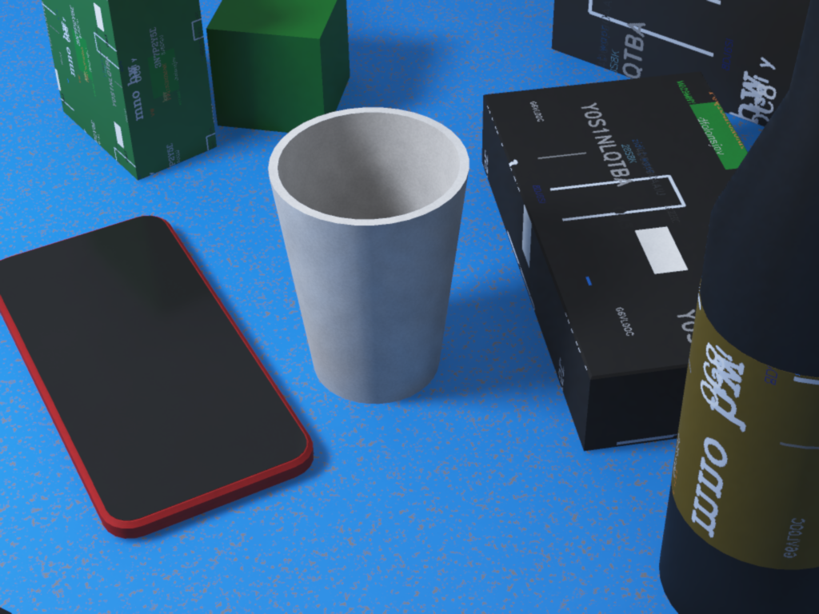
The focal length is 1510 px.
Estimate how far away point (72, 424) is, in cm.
51.8
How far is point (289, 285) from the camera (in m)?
0.585
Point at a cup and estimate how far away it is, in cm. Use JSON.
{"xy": [373, 265], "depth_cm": 48.3}
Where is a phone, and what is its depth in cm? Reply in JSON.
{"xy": [147, 376], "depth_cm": 53.6}
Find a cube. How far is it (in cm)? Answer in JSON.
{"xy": [277, 61], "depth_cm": 64.0}
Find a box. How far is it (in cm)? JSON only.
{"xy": [613, 235], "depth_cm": 54.9}
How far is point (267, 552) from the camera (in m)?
0.485
